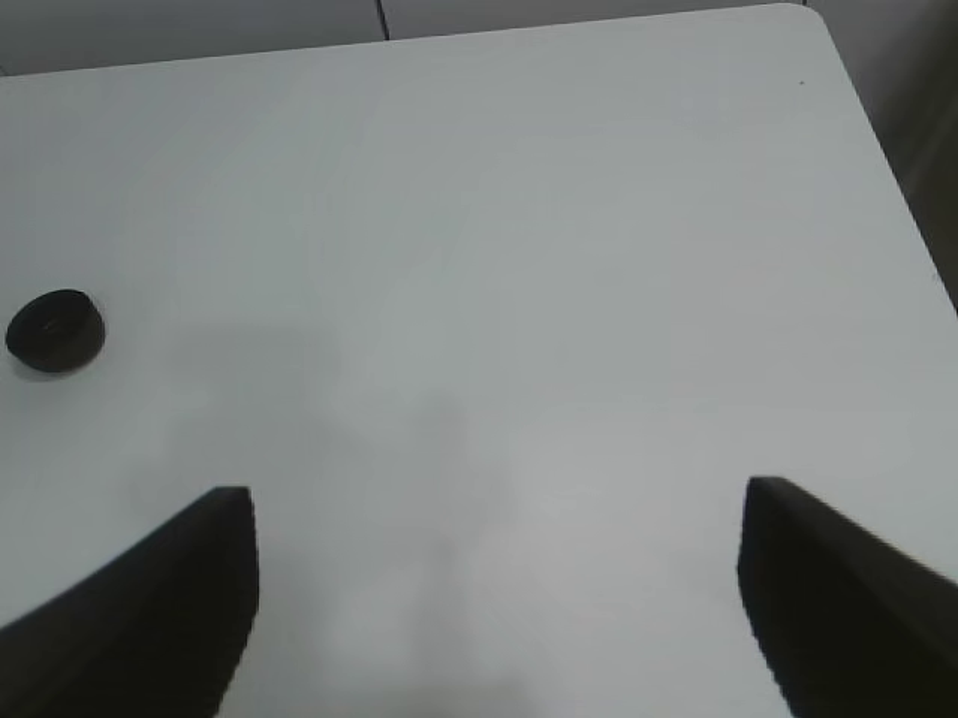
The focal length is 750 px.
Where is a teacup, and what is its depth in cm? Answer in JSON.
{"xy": [56, 329], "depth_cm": 42.5}
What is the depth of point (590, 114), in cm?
52.4
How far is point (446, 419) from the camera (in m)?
0.40
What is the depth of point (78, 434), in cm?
40.3
